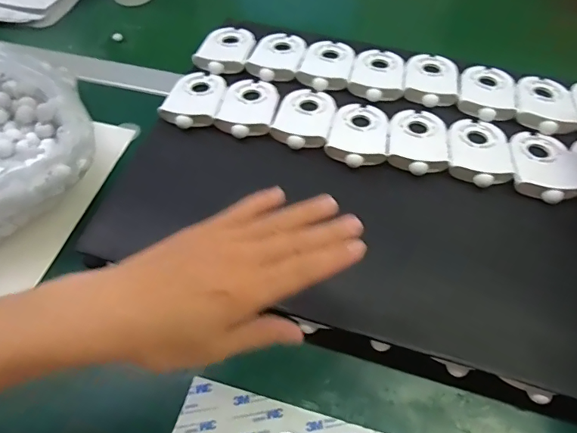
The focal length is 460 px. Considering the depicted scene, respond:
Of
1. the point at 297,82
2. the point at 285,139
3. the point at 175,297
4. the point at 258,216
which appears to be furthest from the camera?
the point at 297,82

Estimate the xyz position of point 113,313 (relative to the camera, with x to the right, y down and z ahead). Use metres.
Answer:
(-0.094, 0.052, 0.244)

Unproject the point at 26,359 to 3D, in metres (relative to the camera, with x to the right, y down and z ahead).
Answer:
(-0.139, 0.076, 0.242)

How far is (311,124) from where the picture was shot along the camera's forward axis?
46.7 cm

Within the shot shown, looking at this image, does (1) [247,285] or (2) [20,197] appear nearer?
(1) [247,285]

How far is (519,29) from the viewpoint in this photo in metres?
0.845

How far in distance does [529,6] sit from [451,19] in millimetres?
134

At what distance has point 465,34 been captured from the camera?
2.868ft

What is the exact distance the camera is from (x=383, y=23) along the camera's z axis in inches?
34.94

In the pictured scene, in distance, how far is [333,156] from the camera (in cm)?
44.8

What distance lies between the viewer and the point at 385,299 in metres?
0.405

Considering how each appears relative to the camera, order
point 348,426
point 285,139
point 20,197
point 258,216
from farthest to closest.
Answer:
point 285,139, point 20,197, point 348,426, point 258,216

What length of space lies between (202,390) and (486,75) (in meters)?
0.447

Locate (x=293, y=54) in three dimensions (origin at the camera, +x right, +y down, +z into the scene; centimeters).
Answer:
(0.5, -18.9, 53.2)

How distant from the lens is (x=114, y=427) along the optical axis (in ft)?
1.129

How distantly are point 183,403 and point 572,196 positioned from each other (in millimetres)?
384

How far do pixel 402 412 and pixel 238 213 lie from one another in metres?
0.198

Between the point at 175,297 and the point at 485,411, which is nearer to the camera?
the point at 175,297

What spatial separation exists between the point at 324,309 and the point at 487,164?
20.6 centimetres

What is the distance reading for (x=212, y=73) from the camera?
51.7cm

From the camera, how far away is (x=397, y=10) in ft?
2.870

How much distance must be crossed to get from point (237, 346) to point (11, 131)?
0.319m
